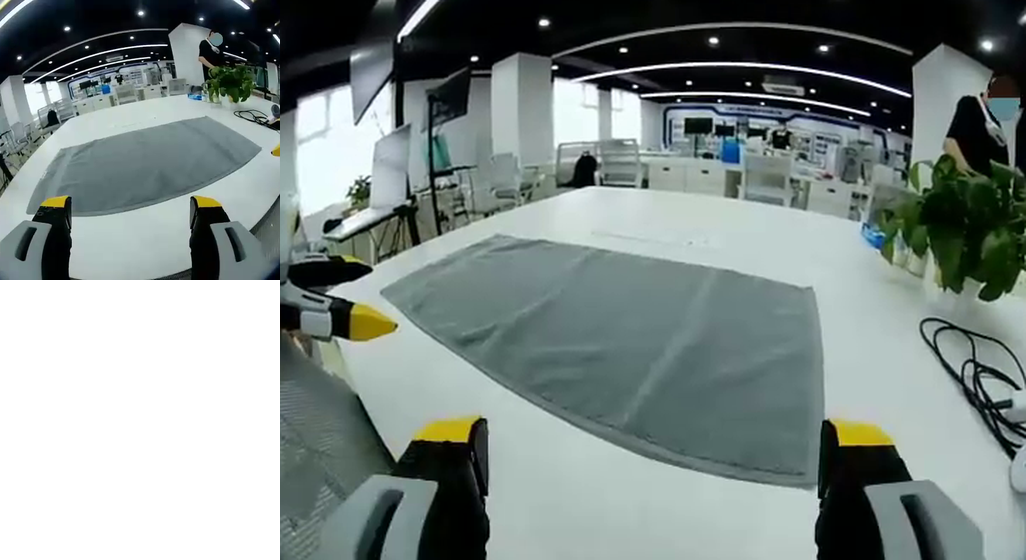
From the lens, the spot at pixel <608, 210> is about 0.886 m away.
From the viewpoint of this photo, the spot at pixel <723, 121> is 5.747 m away.
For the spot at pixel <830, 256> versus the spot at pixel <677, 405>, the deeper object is the spot at pixel <830, 256>.
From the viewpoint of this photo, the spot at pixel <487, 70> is 3.716 m away.
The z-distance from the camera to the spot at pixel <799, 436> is 0.203 m.
